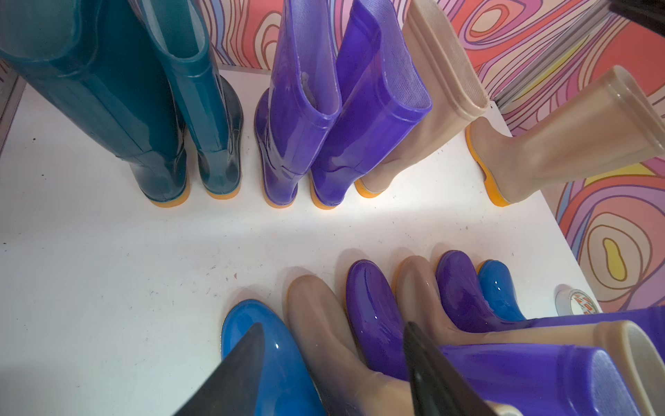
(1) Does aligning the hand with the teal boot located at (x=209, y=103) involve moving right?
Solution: nope
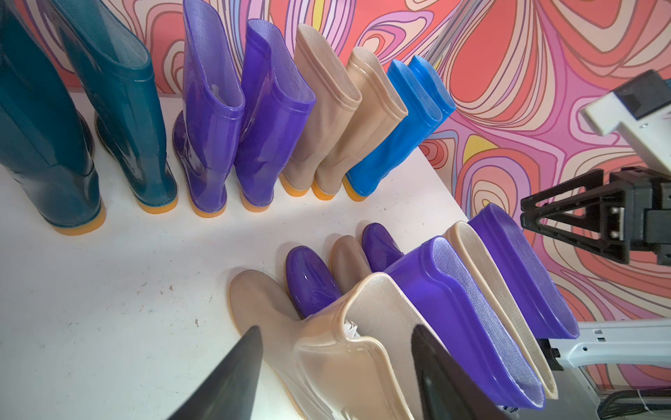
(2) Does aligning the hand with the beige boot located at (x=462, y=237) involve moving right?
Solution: yep
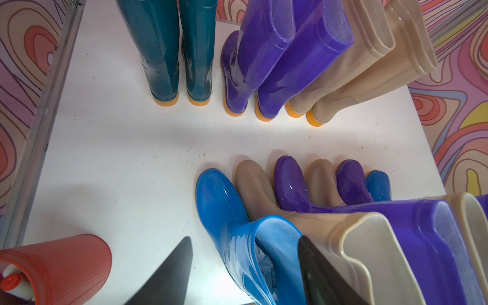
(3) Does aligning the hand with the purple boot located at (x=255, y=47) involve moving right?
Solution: yep
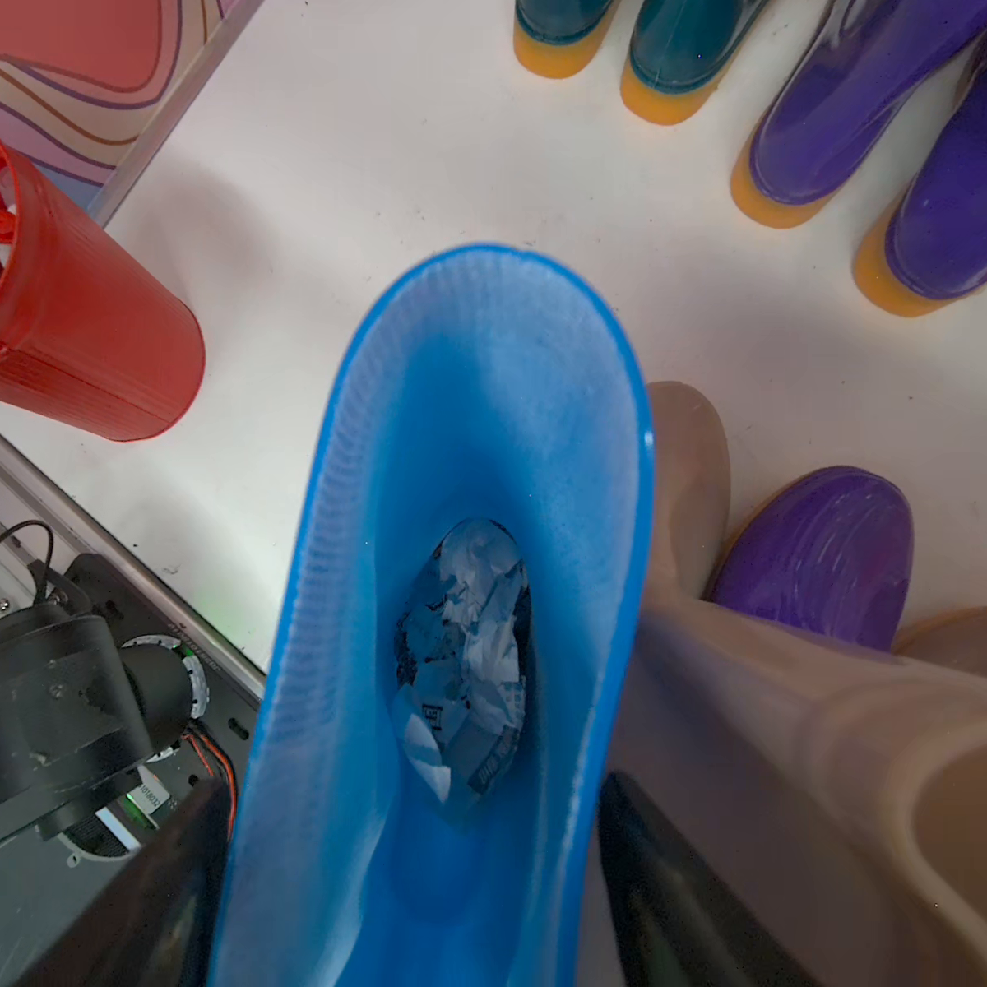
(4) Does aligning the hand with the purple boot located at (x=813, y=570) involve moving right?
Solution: yep
